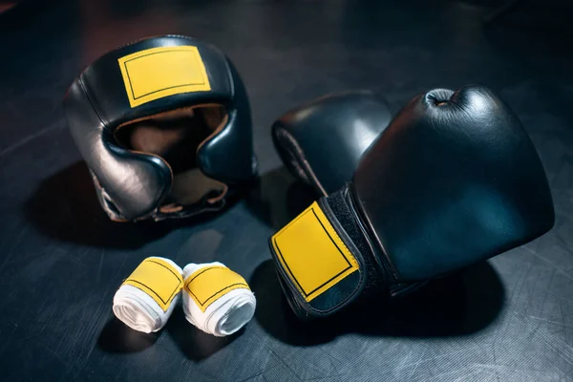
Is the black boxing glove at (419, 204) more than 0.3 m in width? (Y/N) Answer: N
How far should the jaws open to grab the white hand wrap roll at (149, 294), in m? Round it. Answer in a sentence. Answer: The real-world width of the white hand wrap roll at (149, 294) is close to 0.06 m.
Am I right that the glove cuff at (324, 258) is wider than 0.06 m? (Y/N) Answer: Y
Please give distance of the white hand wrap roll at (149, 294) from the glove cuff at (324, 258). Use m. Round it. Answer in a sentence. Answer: distance from the white hand wrap roll at (149, 294) to the glove cuff at (324, 258) is roughly 0.18 m
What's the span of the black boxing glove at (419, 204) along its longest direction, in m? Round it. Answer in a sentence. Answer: Taking its longest dimension, the black boxing glove at (419, 204) measures about 0.27 m.
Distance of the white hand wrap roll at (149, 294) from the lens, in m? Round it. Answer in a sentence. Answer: The range from the camera to the white hand wrap roll at (149, 294) is 0.88 m.
